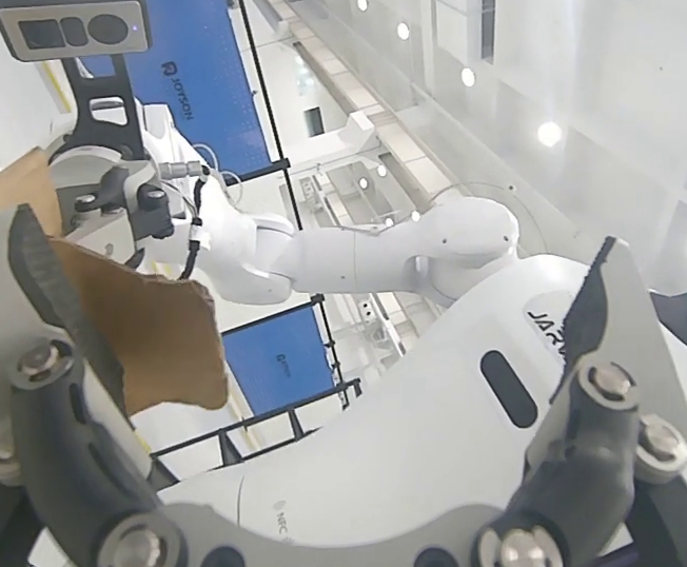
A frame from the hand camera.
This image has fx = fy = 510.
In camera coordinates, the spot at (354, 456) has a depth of 46 centimeters.
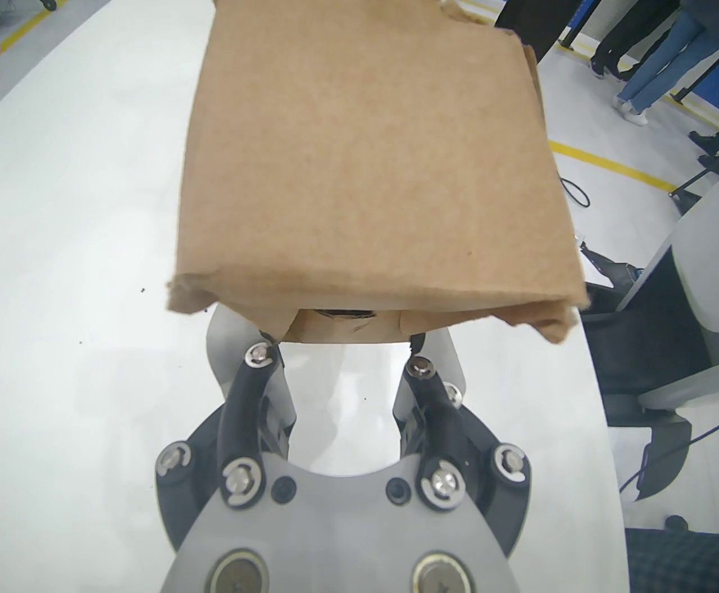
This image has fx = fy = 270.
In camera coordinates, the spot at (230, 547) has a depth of 5 centimeters.
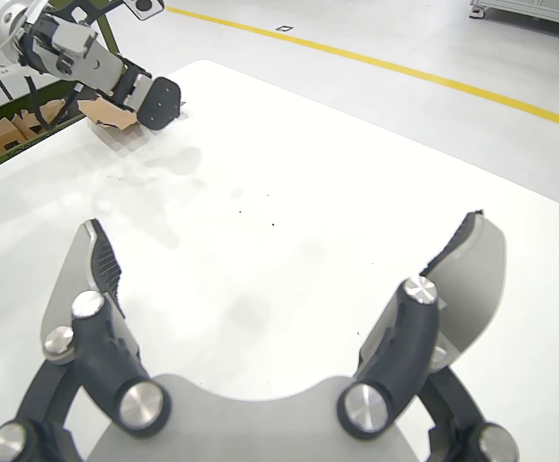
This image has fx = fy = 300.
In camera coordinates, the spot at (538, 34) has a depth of 215 centimeters.
